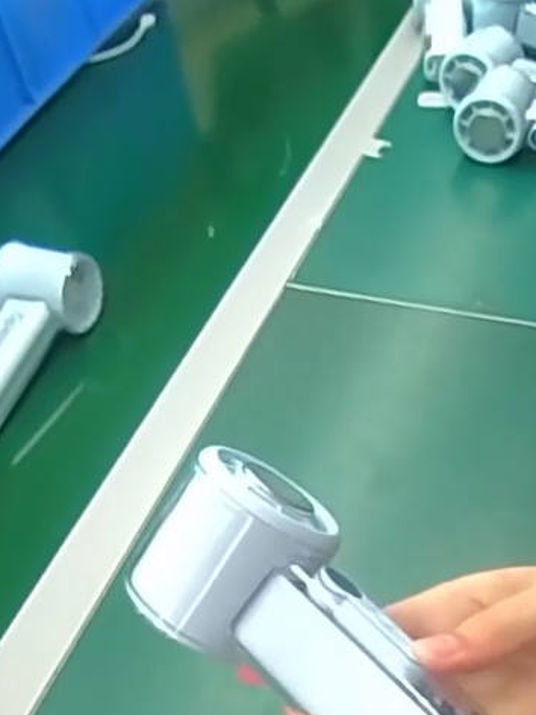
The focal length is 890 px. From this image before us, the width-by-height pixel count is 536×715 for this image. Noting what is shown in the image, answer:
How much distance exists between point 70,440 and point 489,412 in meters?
0.58

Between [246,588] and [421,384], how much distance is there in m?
0.32

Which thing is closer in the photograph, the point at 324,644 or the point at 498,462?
the point at 324,644

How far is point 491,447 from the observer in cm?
54.4

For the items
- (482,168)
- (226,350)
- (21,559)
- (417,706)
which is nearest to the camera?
(417,706)

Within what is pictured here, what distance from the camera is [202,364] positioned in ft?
2.18

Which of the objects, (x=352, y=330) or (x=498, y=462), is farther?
(x=352, y=330)

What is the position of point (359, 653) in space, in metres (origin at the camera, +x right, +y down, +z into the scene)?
(0.028, 0.092, 0.266)

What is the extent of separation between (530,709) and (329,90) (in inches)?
55.50

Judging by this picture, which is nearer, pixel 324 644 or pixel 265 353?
pixel 324 644

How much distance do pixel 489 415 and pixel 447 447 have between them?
0.126ft

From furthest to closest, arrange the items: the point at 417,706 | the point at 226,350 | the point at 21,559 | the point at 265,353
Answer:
1. the point at 21,559
2. the point at 226,350
3. the point at 265,353
4. the point at 417,706

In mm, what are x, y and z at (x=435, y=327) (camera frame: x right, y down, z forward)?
(115, -19, 610)

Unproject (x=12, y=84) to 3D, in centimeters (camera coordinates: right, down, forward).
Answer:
(-23.0, -24.4, 90.4)

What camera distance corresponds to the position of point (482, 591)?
0.973 feet

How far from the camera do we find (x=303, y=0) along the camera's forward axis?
138.9 cm

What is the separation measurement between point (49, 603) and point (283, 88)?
1195 millimetres

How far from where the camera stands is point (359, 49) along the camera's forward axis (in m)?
1.48

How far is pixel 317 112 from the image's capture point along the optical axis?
5.243 ft

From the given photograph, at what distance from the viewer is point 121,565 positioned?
1.710ft

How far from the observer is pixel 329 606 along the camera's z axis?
0.903 feet

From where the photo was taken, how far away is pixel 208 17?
143.9cm

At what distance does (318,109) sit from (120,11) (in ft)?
1.90
